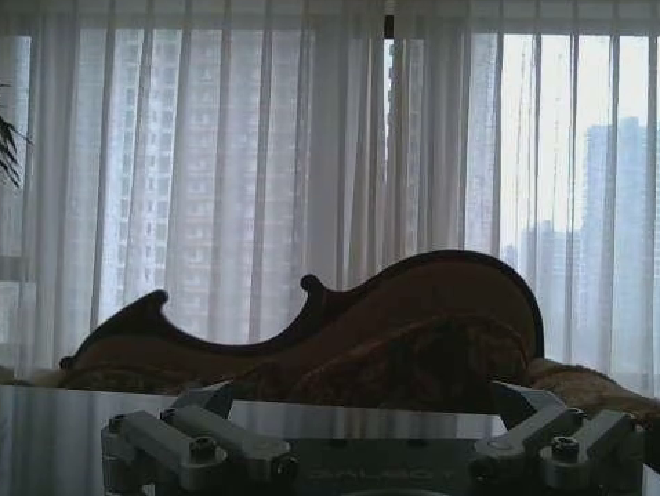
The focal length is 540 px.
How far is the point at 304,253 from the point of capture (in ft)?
8.312

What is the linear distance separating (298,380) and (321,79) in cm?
151.0

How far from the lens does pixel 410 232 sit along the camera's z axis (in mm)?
2517

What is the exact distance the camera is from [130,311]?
1955mm

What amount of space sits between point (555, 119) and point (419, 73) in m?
0.672

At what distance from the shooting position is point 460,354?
1571 millimetres

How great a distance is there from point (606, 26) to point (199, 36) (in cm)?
192.7

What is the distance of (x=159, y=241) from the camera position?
2582 millimetres

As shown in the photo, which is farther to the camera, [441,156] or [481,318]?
[441,156]

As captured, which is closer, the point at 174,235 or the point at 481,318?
the point at 481,318

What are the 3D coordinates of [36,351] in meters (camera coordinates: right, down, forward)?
(-1.421, 0.502, 2.602)

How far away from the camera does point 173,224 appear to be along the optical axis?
8.477 ft

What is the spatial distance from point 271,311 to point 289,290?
0.424 feet

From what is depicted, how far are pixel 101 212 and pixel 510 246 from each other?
1.939 m

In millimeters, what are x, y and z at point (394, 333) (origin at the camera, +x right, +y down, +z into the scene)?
(201, 266, 1670)

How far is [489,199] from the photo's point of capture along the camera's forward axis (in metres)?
2.507

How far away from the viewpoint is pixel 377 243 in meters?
2.515

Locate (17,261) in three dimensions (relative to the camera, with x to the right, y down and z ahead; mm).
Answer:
(-1529, 68, 2644)

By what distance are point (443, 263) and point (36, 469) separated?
1580 millimetres

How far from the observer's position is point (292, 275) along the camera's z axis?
250.7cm
